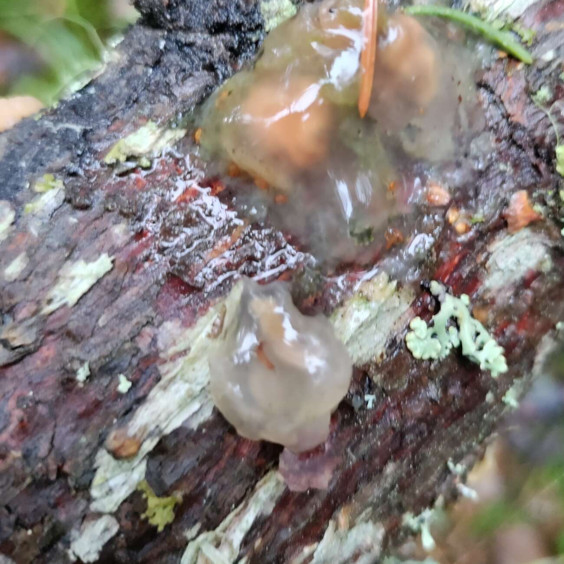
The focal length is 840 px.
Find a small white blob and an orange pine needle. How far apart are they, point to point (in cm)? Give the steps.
Small white blob: pixel (277, 368), depth ≈ 6.8 cm
Orange pine needle: pixel (368, 21), depth ≈ 6.9 cm
Offset in the image plane ≈ 2.9 cm
Depth offset = 6.9 − 6.8 = 0.1 cm
Straight-line distance = √(offset in the image plane² + depth offset²) = √(2.9² + 0.1²) = 2.9 cm
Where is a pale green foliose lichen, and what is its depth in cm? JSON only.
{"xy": [455, 335], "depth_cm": 7.7}
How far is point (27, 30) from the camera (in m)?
0.115
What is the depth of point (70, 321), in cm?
6.7
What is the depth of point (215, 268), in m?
0.070
